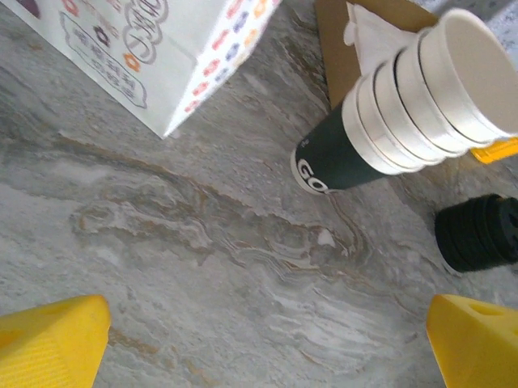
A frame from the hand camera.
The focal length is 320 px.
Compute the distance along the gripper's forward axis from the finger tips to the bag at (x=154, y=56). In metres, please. 0.14 m
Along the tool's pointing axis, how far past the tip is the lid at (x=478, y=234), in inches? 10 in
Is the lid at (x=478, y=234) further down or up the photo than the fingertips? up
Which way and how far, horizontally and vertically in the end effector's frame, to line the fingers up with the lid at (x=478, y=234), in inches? right 10 in, down 5 in
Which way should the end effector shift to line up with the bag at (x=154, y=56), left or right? left
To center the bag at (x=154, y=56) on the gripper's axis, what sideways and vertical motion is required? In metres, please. left 0.07 m, up 0.06 m
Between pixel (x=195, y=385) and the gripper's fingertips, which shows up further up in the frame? the gripper's fingertips
